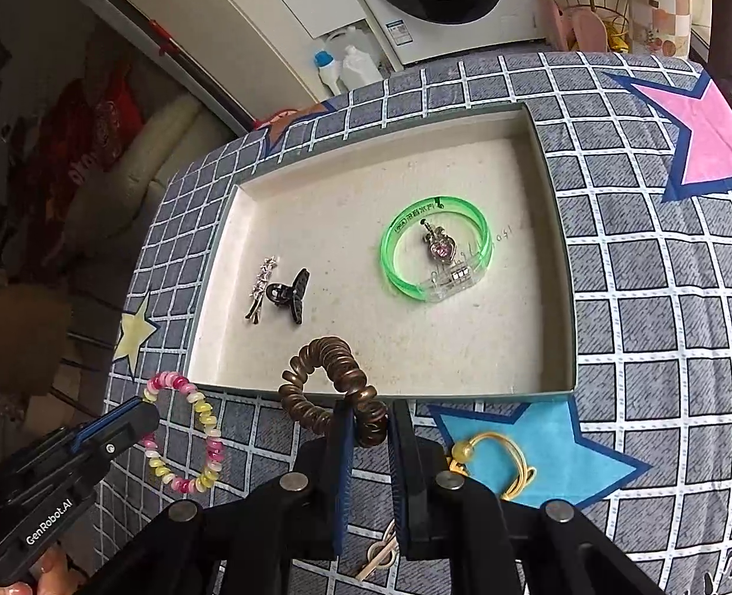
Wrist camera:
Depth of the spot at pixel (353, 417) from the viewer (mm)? 113 millimeters
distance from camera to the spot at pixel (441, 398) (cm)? 19.1 centimeters
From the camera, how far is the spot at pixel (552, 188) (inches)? 7.6 inches
